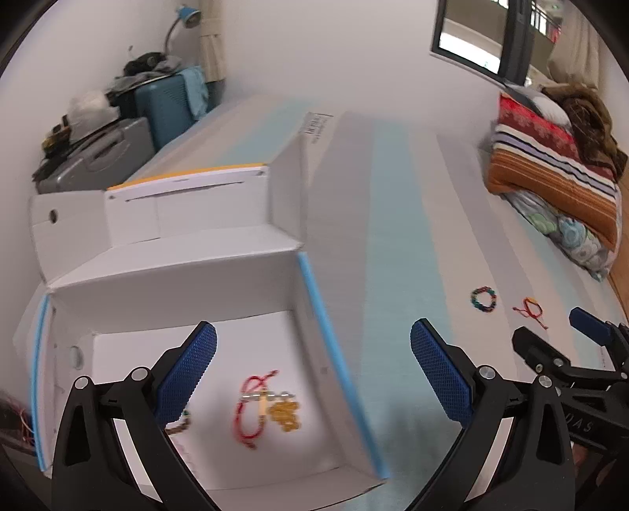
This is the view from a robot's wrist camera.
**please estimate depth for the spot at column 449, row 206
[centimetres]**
58.3 centimetres, roughly.

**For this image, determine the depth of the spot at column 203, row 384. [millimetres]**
Looks like 243 millimetres.

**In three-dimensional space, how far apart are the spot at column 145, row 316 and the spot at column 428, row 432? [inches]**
About 15.3 inches.

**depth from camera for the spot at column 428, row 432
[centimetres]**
The camera is 22.0 centimetres from the spot at column 428, row 432.

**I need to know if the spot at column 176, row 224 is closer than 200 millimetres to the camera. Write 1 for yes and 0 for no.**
0

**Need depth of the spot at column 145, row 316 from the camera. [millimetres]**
Roughly 249 millimetres.

